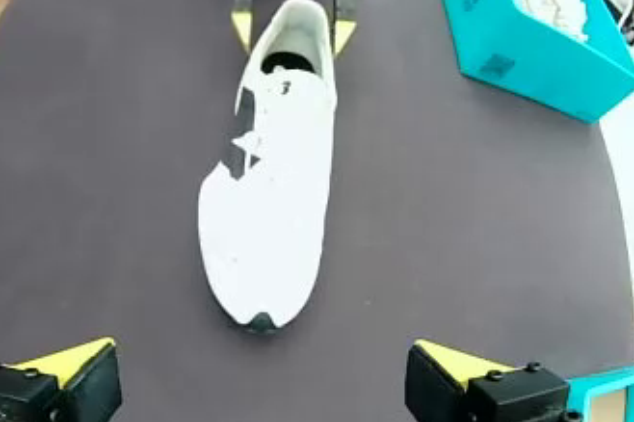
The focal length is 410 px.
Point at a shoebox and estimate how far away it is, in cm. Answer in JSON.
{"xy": [513, 52], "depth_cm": 43.7}
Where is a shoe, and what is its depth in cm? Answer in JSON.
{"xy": [264, 193], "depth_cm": 31.5}
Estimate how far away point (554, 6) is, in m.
0.50
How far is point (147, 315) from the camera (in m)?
0.33
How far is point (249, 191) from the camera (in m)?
0.32
